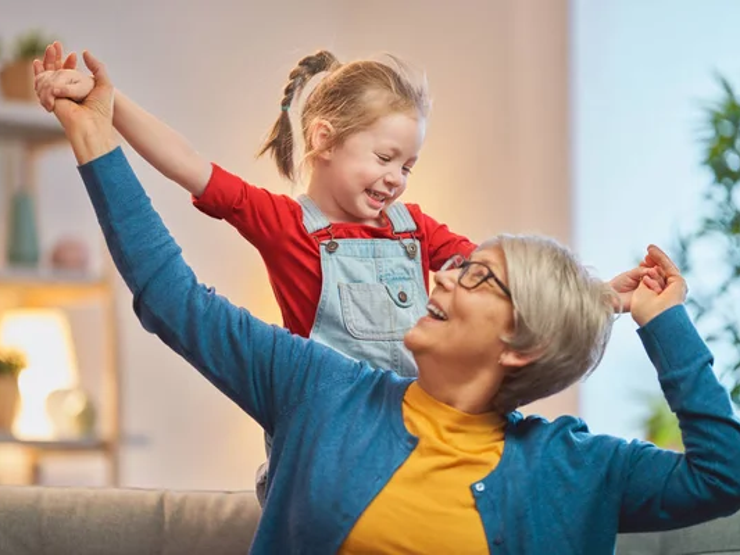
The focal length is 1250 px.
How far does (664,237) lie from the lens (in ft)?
14.2

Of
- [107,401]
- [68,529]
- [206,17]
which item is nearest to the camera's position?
[68,529]

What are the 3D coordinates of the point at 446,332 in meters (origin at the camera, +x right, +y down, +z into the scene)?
(0.09, 0.07, 1.54)

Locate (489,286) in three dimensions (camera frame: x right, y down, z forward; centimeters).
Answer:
(15, 1, 154)

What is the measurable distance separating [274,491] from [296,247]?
436 millimetres

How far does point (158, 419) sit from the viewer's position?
15.5 ft

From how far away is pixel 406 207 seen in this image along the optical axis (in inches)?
80.4

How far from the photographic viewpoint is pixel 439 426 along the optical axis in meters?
1.56

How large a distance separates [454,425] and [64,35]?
3.45 metres

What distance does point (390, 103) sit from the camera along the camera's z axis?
1953 mm

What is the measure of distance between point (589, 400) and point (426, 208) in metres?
1.06

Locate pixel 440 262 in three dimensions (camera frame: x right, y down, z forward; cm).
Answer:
(12, -2, 205)

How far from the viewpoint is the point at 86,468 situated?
4.46 metres

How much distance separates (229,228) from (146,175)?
0.40 meters

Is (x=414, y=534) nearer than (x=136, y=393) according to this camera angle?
Yes

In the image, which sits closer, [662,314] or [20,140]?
[662,314]

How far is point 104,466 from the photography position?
4490 mm

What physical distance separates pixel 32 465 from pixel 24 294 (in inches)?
23.4

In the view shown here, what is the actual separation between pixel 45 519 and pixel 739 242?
2.62m

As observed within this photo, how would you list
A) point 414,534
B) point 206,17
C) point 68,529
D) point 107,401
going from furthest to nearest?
point 206,17, point 107,401, point 68,529, point 414,534

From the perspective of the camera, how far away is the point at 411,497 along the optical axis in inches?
59.4

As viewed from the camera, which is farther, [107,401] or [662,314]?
[107,401]

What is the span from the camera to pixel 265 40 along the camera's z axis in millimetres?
5114
